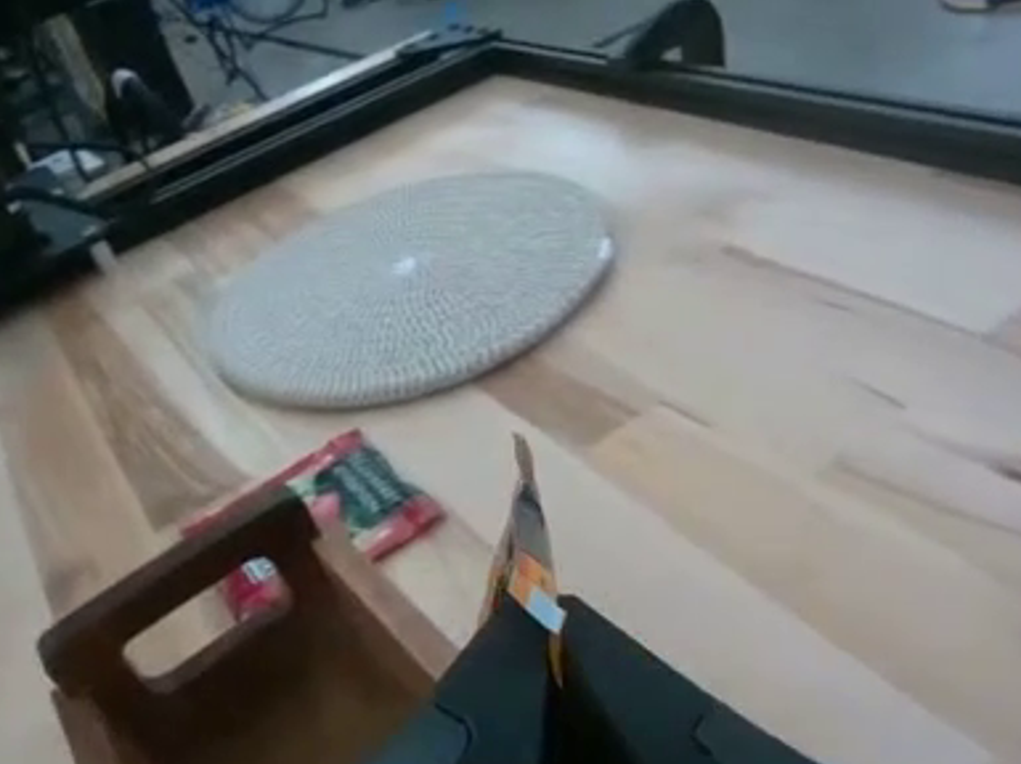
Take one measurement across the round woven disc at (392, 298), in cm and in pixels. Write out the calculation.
Actual size: about 18.7 cm
Edges: (217, 369), (599, 216)
Size in the image = sqrt((599 - 217)^2 + (369 - 216)^2) = 412 px
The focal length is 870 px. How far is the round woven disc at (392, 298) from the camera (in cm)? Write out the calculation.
Depth = focal length * actual size / size in the image = 870 * 18.7 / 412 = 39.5 cm
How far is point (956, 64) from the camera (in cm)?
239.1
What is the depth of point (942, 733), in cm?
19.3
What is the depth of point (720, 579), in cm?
23.9
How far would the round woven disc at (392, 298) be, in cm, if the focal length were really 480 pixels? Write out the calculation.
Depth = focal length * actual size / size in the image = 480 * 18.7 / 412 = 21.8 cm
